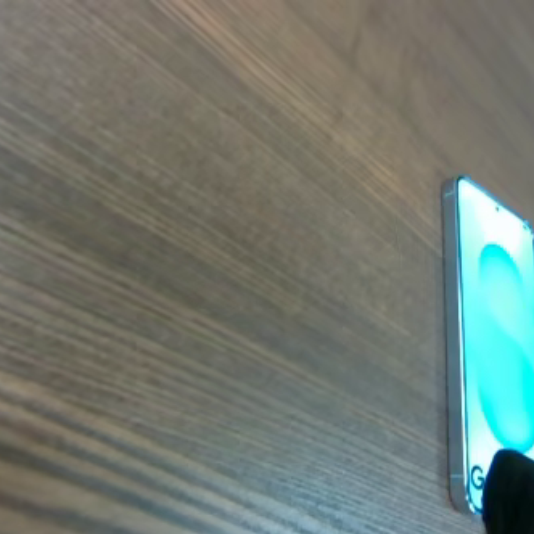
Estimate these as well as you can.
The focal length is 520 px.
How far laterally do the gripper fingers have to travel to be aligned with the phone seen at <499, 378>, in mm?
111 mm to the right.
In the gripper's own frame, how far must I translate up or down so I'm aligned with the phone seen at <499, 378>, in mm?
Shift 58 mm down.
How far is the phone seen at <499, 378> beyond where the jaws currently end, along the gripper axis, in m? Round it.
0.11 m or so.
